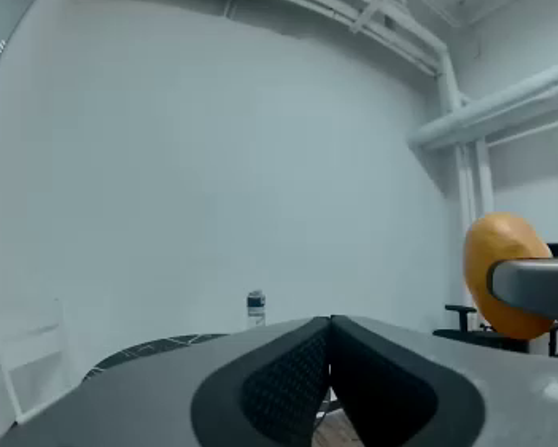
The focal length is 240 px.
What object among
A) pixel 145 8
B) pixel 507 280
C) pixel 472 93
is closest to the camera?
pixel 507 280

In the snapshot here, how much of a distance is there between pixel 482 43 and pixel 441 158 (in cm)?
118.2

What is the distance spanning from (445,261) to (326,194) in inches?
53.44

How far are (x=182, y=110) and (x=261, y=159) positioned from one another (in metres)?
0.526

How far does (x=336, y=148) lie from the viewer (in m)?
1.540

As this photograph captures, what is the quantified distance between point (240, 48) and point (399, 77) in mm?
1527

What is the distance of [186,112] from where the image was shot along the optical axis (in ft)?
4.089

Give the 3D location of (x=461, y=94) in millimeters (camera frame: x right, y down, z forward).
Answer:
(1388, -993, 1346)

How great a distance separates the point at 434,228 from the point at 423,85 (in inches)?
61.17

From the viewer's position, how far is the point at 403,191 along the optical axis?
1.720m

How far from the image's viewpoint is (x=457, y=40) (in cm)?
150.0

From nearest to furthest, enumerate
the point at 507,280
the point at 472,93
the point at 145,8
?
the point at 507,280
the point at 145,8
the point at 472,93

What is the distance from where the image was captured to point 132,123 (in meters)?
1.154

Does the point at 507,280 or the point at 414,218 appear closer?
the point at 507,280

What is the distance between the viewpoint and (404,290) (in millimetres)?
1649

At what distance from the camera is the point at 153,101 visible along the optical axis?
1.191m

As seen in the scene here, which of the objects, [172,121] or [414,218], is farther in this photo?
[414,218]

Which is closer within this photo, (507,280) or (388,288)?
(507,280)

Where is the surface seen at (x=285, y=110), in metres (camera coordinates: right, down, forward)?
(0.022, -0.717, 1.436)

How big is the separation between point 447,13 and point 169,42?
7.496ft

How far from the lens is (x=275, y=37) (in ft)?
4.766

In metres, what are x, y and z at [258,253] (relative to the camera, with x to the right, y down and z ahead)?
(-0.113, 0.164, 1.327)

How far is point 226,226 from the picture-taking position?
1284 millimetres
